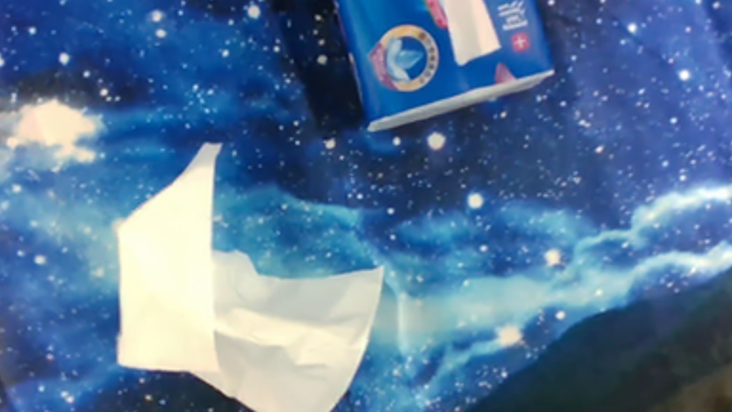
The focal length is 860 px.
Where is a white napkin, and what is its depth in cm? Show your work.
Location: (264, 334)
Endpoints: (124, 220), (346, 388)
Apparent size = √((346 - 124)² + (388 - 220)²) = 278 px
Actual size ≈ 15.1 cm
Distance from the camera = focal length × actual size / apparent size = 860 × 15.1 / 278 = 46.7 cm
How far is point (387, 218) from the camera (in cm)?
46.8
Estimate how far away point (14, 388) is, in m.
0.46
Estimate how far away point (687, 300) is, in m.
0.48
